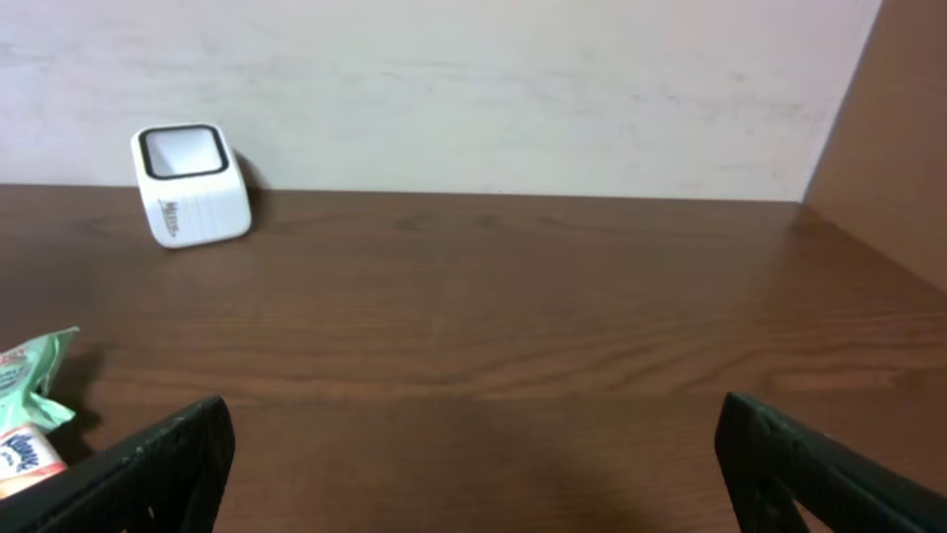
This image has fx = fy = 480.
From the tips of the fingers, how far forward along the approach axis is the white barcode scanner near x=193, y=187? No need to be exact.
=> 36 cm
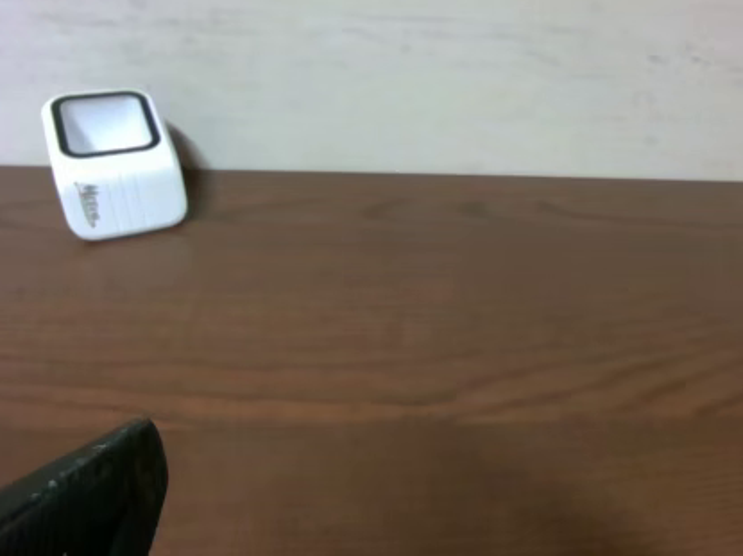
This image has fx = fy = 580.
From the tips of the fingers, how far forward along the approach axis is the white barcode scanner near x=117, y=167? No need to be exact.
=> 36 cm
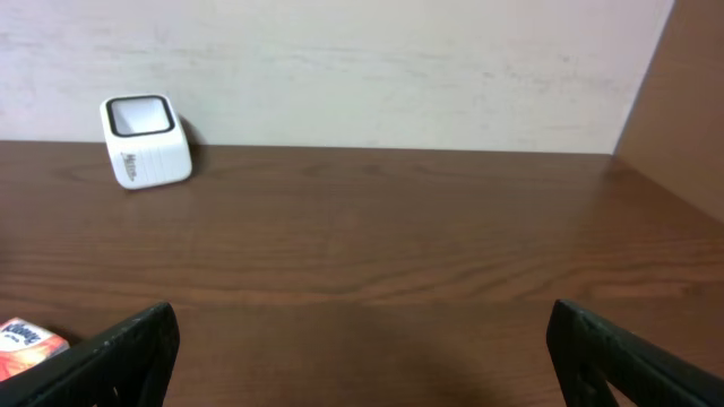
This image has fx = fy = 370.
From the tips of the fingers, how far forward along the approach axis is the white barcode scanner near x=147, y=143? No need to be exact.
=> 36 cm
